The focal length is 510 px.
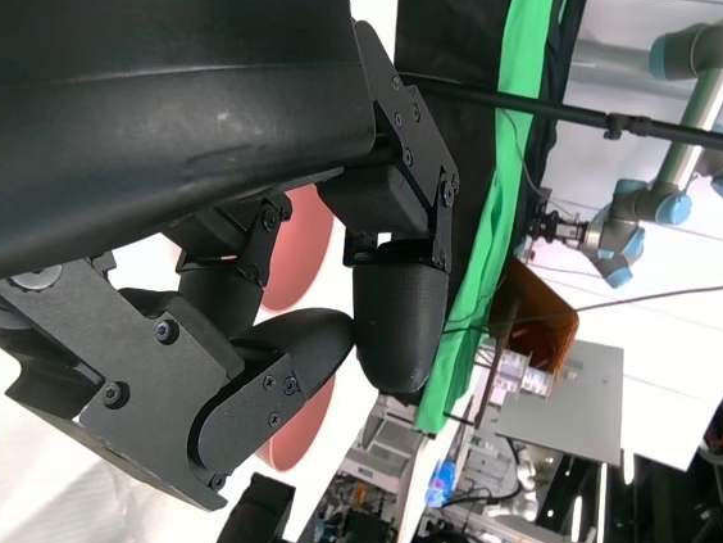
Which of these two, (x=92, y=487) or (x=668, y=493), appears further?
(x=668, y=493)

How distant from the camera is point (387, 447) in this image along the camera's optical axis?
7.078 ft

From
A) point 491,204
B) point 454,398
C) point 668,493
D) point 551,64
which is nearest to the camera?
point 491,204

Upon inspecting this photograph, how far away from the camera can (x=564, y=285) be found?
2.058 metres

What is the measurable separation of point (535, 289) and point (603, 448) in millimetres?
471

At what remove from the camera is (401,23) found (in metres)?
0.844

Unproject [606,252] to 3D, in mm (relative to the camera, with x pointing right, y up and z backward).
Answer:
(650, 51, -1313)

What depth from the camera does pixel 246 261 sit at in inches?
5.74

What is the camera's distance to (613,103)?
163.6cm

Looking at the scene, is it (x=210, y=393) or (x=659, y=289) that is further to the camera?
(x=659, y=289)

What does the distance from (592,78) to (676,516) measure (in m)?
4.583

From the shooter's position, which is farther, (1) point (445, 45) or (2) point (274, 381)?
(1) point (445, 45)

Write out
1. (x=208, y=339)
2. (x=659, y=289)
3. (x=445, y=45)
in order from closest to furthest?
1. (x=208, y=339)
2. (x=445, y=45)
3. (x=659, y=289)

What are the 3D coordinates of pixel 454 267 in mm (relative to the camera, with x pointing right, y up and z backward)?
(186, 7, -1007)

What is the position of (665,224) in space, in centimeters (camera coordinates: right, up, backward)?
(71.1, 11.1, -115.1)

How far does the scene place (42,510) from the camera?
0.278 m

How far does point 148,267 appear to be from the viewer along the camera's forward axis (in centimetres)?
31.2

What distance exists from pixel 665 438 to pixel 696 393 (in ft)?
1.020

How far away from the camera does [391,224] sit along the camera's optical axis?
0.135 metres

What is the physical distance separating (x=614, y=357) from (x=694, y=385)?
2.448 ft

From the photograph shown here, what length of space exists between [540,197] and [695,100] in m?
0.446

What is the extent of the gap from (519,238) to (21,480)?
51.31 inches

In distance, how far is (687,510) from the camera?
4.442m
